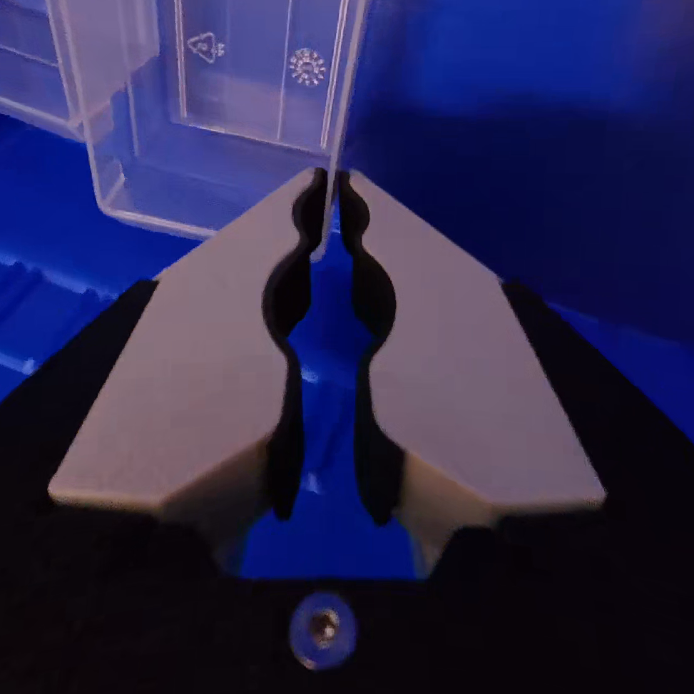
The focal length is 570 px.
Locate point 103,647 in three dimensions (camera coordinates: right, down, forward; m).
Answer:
(-0.021, 0.024, 0.054)

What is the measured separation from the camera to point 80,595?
0.198ft

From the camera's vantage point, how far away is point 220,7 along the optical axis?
12.7 centimetres

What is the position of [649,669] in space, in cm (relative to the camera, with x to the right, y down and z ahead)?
(2.5, 2.5, 5.5)

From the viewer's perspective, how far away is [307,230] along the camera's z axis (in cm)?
11.7

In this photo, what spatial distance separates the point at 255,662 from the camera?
0.177 ft

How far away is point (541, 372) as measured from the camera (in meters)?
0.084

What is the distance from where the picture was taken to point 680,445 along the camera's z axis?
7.6cm

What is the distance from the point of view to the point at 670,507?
70mm

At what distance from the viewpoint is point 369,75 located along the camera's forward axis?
136mm

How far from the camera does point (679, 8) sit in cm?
10.6
